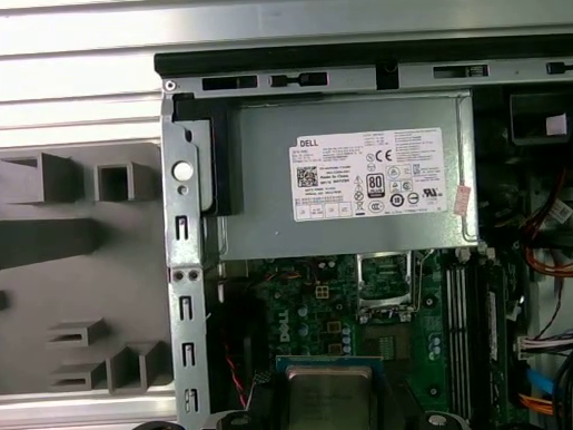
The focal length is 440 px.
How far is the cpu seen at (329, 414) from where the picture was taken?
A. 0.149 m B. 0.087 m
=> A.
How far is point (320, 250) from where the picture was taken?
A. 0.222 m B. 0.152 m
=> A.
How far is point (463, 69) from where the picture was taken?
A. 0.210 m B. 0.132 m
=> A.
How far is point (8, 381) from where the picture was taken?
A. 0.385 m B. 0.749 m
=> A.
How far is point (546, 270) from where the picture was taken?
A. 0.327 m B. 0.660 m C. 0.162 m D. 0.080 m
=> A.
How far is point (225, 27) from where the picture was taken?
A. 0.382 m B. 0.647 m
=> A.
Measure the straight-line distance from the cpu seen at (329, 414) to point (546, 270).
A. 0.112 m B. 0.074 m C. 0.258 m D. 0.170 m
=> C.
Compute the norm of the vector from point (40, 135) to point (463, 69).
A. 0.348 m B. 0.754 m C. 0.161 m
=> A.
